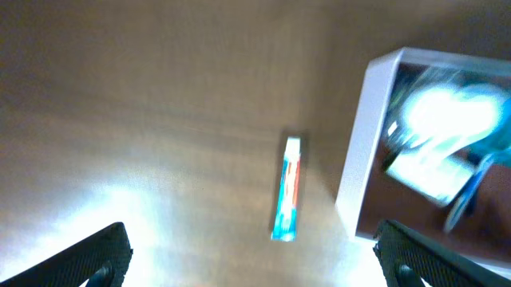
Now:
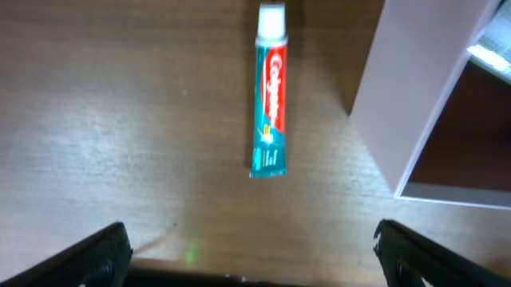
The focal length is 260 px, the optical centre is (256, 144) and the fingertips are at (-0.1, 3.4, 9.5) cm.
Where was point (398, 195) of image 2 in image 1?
[353, 238]
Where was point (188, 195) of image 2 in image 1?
[225, 249]
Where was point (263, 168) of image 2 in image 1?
[280, 234]
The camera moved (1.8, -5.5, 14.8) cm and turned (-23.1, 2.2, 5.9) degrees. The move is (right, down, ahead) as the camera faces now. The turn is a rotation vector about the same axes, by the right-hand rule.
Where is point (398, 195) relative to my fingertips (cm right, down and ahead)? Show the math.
Same point in image 1: (353, 238)
Lens distortion: small
Corrected for the turn = (353, 238) rotated by (23.1, -2.2, -5.9) degrees = (340, 120)
Disparity in y = 120 - 195 = -75 px
Pixels from centre = 120 - 144 = -24 px
Depth = (focal length · move down - pixels from centre · move ahead) / disparity = (260 · (-5.5) - (-24) · 14.8) / (-75) = (-1430 - (-355.2)) / (-75) = -1074.8 / (-75) = 14.3 cm
Right of the camera ≈ 7.9 cm
Down from the camera ≈ 2.9 cm
From the fingertips = (right, down, depth) - fingertips = (7.9, 2.9, 14.3) - (-0.1, 3.4, 9.5) = (8.0, -0.5, 4.8) cm
Would the fingertips close on that exact spot? no
